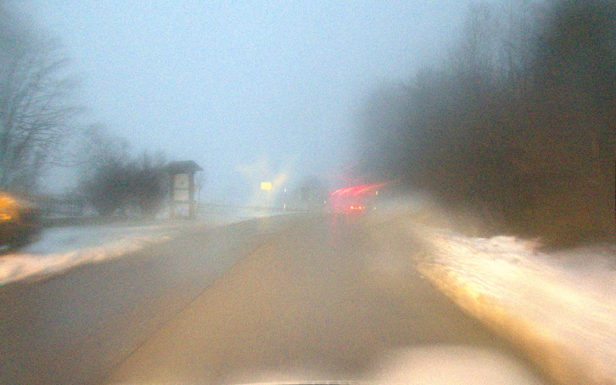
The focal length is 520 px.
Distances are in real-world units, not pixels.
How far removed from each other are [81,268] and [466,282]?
23.7 ft

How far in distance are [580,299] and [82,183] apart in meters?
21.3

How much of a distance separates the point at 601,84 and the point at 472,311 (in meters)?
8.43

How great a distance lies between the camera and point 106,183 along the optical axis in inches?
906

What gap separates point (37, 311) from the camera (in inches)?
252

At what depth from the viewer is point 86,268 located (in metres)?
10.1

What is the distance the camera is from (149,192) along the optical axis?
24063 mm

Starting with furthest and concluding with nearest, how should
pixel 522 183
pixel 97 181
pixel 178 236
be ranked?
pixel 97 181
pixel 522 183
pixel 178 236

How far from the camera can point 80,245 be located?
46.0 ft

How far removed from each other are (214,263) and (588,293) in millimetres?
7021

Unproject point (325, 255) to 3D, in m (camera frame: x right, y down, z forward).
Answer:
(0.31, 1.52, 12.48)

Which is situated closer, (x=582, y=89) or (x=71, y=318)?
(x=71, y=318)

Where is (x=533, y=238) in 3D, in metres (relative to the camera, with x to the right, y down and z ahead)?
(5.09, 1.08, 11.94)

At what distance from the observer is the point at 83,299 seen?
703 cm

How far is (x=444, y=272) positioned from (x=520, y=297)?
2055 mm

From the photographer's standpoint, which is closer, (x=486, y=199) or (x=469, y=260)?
(x=469, y=260)

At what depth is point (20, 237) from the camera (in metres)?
10.9

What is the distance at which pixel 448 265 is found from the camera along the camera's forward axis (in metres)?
9.38

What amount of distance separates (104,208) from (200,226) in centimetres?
470

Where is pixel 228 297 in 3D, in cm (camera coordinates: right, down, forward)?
(-121, 147, 742)

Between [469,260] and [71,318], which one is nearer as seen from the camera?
[71,318]

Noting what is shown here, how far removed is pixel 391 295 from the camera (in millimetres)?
7681

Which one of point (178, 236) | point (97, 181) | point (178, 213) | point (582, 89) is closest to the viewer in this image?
point (582, 89)
